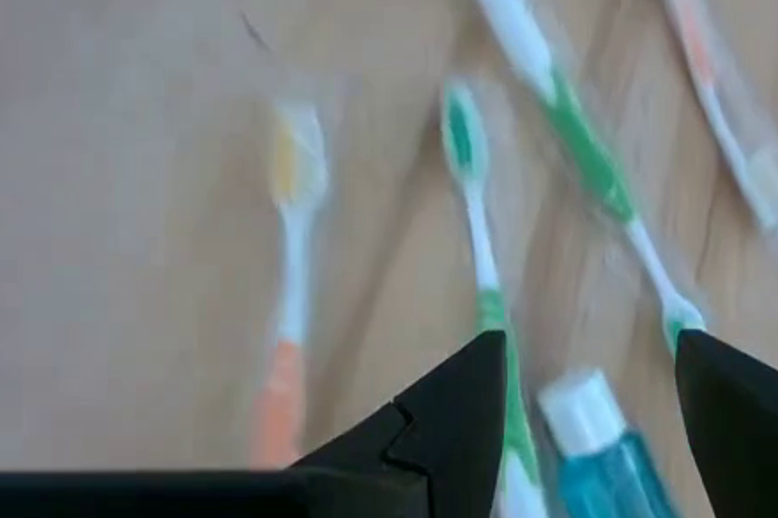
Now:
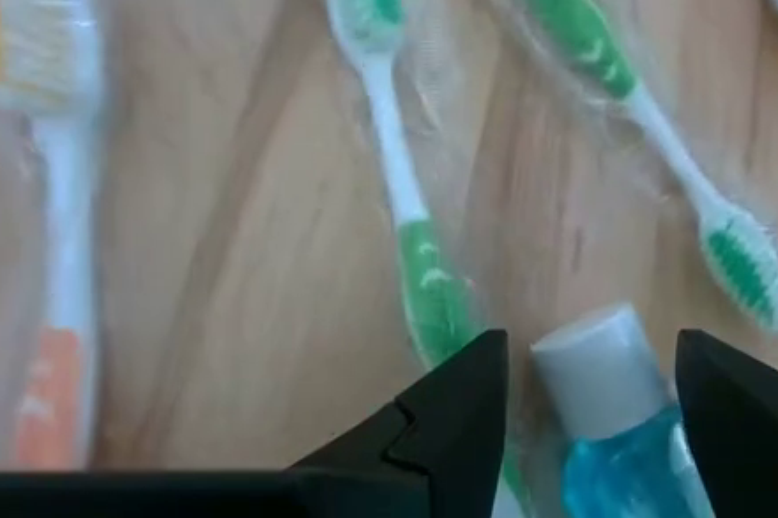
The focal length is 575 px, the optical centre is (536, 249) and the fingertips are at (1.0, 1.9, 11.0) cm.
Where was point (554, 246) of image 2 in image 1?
[570, 317]
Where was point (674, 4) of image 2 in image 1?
[662, 160]
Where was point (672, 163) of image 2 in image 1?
[650, 269]
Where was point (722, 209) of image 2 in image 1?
[678, 304]
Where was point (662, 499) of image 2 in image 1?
[618, 499]
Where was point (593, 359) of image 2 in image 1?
[578, 400]
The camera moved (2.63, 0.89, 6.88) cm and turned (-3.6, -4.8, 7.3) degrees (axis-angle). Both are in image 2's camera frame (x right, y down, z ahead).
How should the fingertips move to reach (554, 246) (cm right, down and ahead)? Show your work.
Same point in image 1: (570, 317)
Lens distortion: small
Corrected for the turn = (570, 317) rotated by (3.6, 4.8, -7.3) degrees = (624, 273)
Shift in x = 624 - 554 = 70 px
Pixels from centre = 624 - 536 = 88 px
Depth = (focal length * move right - pixels from centre * move ahead) / shift = (575 * 2.63 - 88 * 6.88) / 70 = (1512.25 - 605.44) / 70 = 906.81 / 70 = 13.0 cm
Right of the camera = (x - centre x) * depth / focal length = (554 - 536) * 13.0 / 575 = 0.4 cm
Down from the camera = (y - centre y) * depth / focal length = (246 - 249) * 13.0 / 575 = -0.1 cm
Offset = (right, down, depth) - fingertips = (0.4, -0.1, 13.0) - (1.0, 1.9, 11.0) = (-0.6, -2.0, 2.0) cm
Between the fingers? no
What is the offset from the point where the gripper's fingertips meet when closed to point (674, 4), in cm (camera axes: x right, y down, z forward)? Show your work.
Same point in image 1: (662, 160)
Lens distortion: small
Corrected for the turn = (662, 160) rotated by (3.6, 4.8, -7.3) degrees = (700, 101)
Shift in y = 101 - 4 = 97 px
Pixels from centre = 101 - 249 = -148 px
Depth = (focal length * move down - pixels from centre * move ahead) / shift = (575 * 0.89 - (-148) * 6.88) / 97 = (511.75 - (-1018.24)) / 97 = 1529.99 / 97 = 15.8 cm
Right of the camera = (x - centre x) * depth / focal length = (674 - 536) * 15.8 / 575 = 3.8 cm
Down from the camera = (y - centre y) * depth / focal length = (4 - 249) * 15.8 / 575 = -6.7 cm
Offset = (right, down, depth) - fingertips = (3.8, -6.7, 15.8) - (1.0, 1.9, 11.0) = (2.8, -8.6, 4.8) cm
Between the fingers? no
